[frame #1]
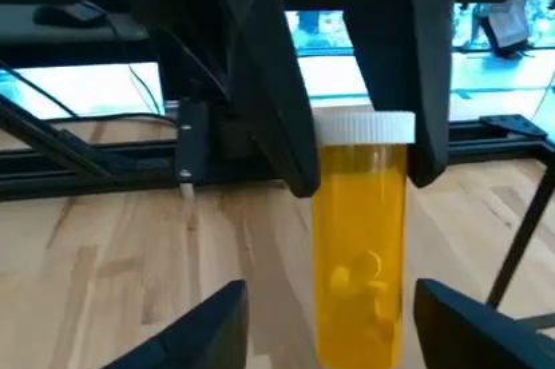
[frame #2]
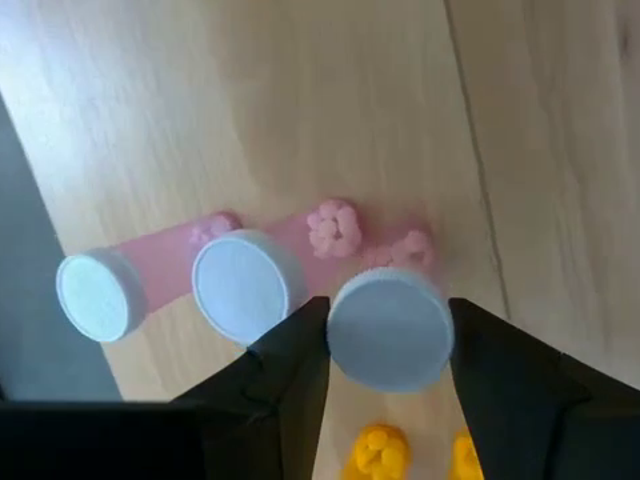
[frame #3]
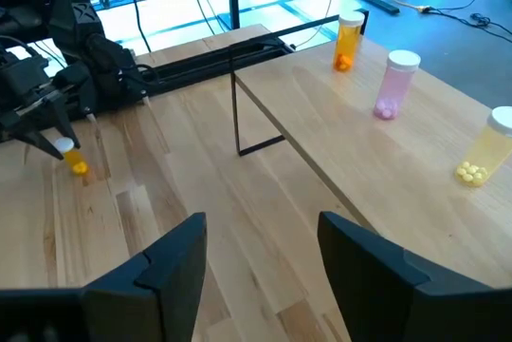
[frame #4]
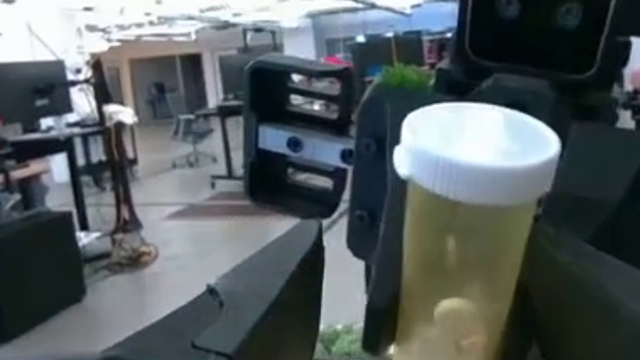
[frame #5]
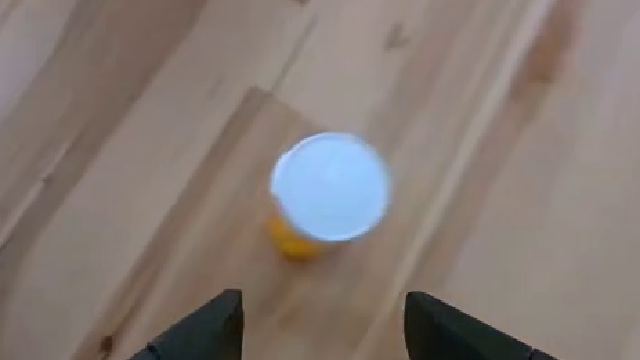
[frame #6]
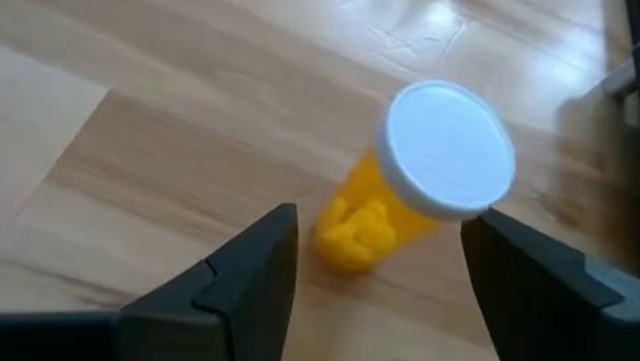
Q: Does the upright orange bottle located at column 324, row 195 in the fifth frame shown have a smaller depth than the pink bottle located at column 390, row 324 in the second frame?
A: no
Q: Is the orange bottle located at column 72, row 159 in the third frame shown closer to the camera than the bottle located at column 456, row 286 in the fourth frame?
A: no
